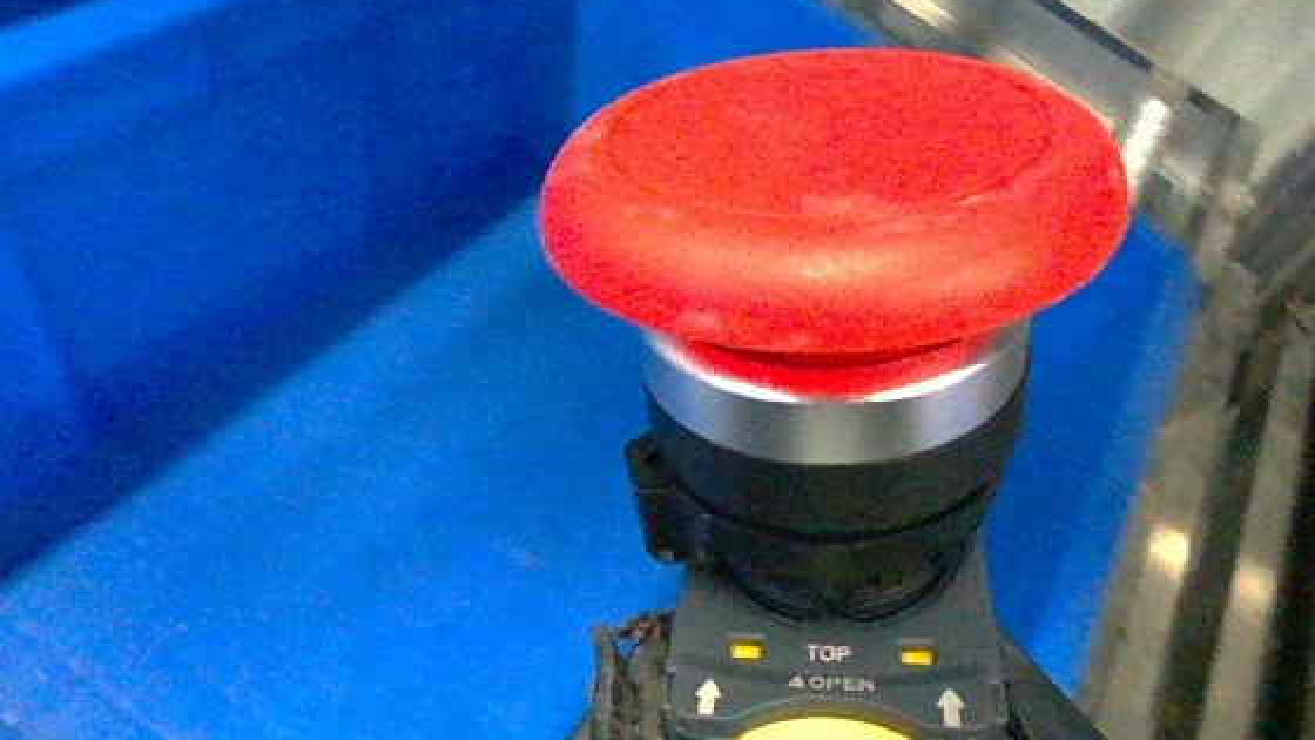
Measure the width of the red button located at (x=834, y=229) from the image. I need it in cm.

4.3 cm

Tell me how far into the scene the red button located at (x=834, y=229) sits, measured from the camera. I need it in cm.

6.2 cm

